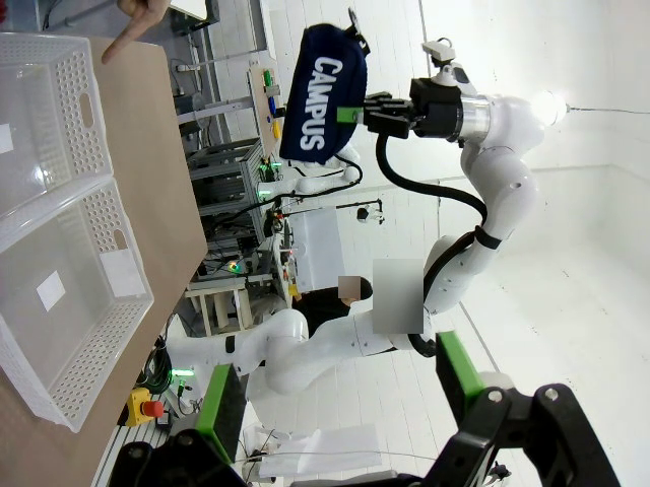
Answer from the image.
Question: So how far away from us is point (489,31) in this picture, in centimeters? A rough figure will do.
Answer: That's 335 cm.

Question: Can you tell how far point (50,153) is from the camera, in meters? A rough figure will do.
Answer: 0.40 m.

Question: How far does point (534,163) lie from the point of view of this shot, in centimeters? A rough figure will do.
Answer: I'd say 399 cm.

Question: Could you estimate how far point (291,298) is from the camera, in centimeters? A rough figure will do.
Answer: Estimated at 269 cm.

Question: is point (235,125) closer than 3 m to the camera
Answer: no

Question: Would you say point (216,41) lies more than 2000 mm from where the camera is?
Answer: yes

